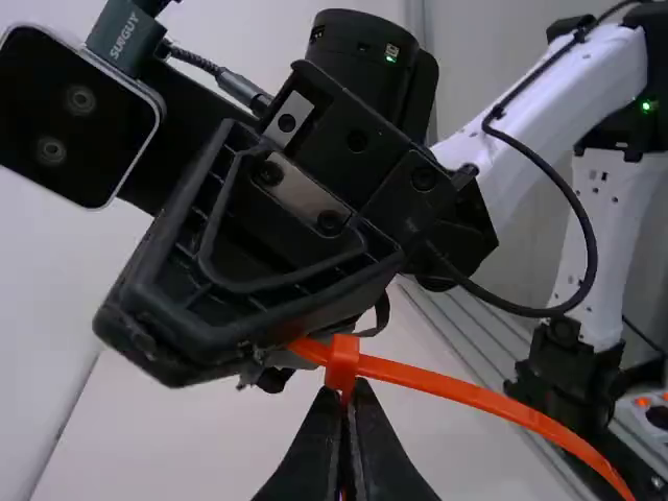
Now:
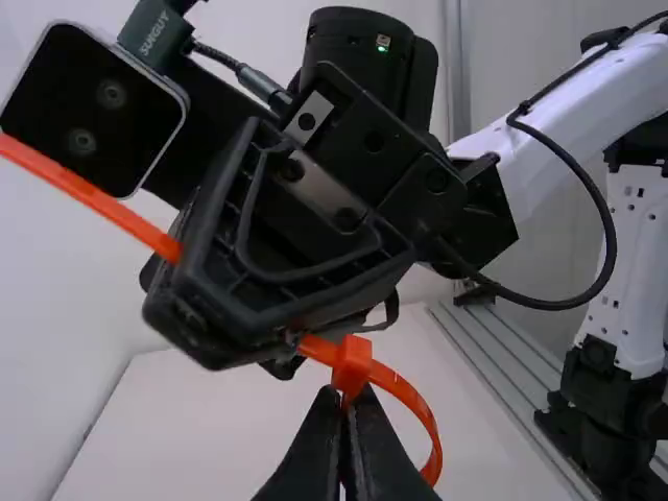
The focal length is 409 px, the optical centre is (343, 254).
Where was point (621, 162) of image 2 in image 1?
[585, 146]
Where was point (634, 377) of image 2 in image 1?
[596, 350]
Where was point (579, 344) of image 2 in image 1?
[546, 321]
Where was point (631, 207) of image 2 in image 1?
[596, 190]
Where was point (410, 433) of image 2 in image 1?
[388, 410]
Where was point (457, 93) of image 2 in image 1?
hidden
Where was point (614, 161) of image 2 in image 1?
[578, 146]
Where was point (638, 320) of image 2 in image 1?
[601, 297]
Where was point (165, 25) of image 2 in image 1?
moved
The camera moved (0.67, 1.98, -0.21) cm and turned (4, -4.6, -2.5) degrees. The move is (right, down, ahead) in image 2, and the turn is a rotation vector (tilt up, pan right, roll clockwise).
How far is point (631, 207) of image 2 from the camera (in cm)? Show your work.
In image 1: (596, 190)
Lens distortion: small
With the camera's turn undone = (596, 190) rotated by (-4, 4.6, 2.5) degrees = (644, 229)
Parallax in y = 229 - 207 = 22 px
Pixels from centre = 229 - 254 = -25 px
Depth = (focal length * move down - pixels from centre * move ahead) / parallax = (409 * 1.98 - (-25) * (-0.21)) / 22 = (809.82 - 5.25) / 22 = 804.57 / 22 = 36.6 cm
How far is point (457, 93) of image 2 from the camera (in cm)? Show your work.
In image 1: hidden, so can't triangulate
Depth ≈ 82.5 cm
